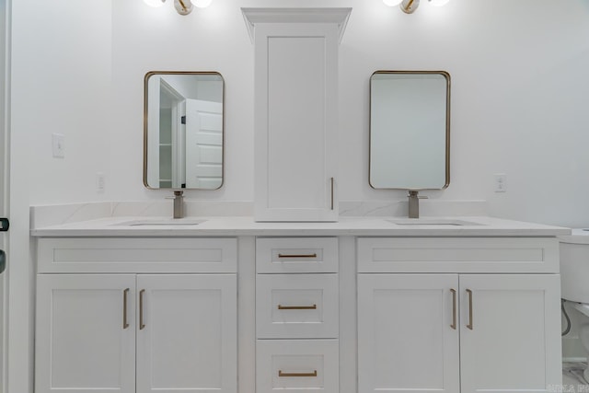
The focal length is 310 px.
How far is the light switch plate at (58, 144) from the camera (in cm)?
152.6
